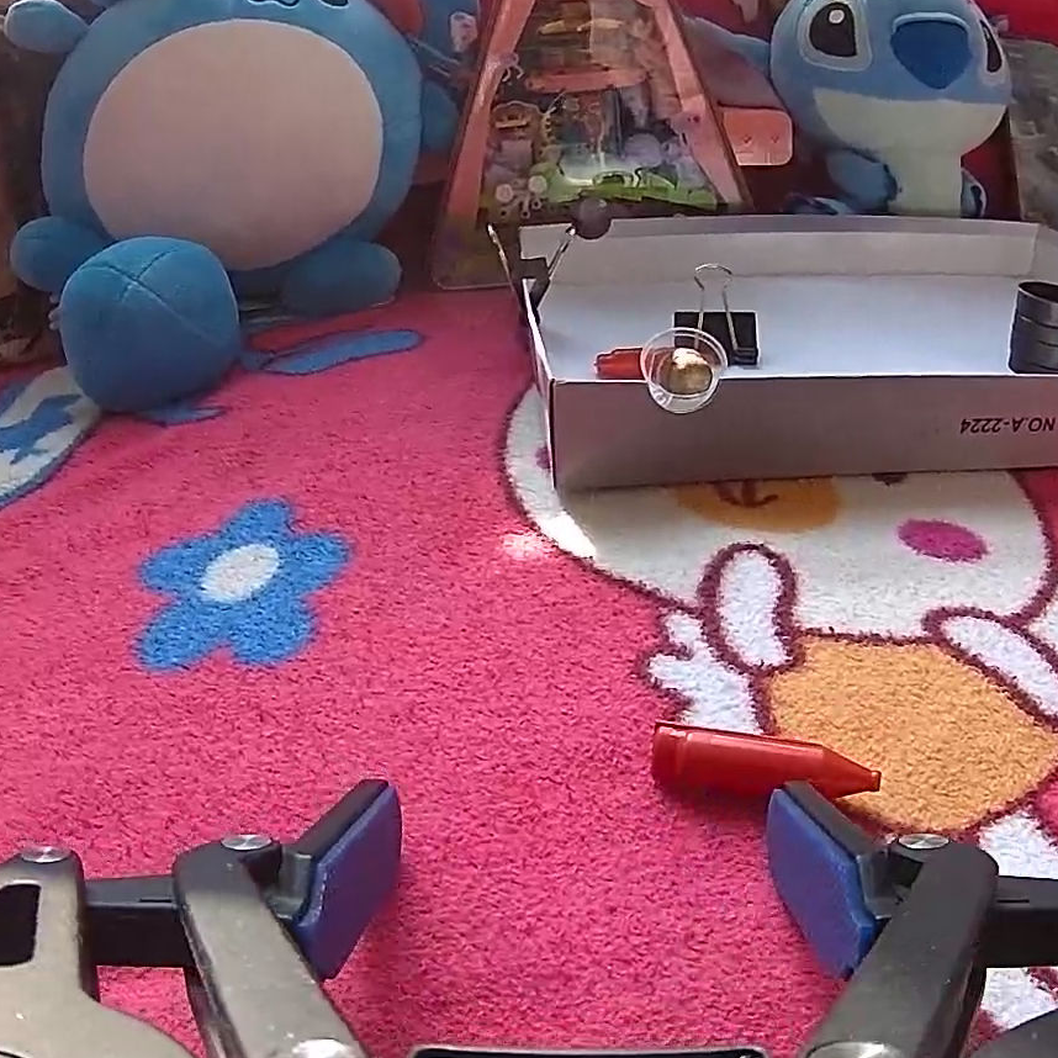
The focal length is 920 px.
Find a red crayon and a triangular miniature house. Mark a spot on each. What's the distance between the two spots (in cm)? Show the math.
Red crayon: pixel (750, 760), depth ≈ 17.1 cm
Triangular miniature house: pixel (597, 68), depth ≈ 43.3 cm
Difference across the image ≈ 30.3 cm
Depth difference = 43.3 - 17.1 = 26.2 cm
Straight-line distance = sqrt(difference across the image^2 + depth difference^2) = sqrt(30.3^2 + 26.2^2) = 40.1 cm
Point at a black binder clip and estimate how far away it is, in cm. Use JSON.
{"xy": [726, 329], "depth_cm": 35.4}
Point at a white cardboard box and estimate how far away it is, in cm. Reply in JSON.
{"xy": [918, 428], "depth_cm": 27.2}
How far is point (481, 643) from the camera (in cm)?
22.0
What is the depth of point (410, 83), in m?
0.42
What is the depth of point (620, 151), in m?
0.46
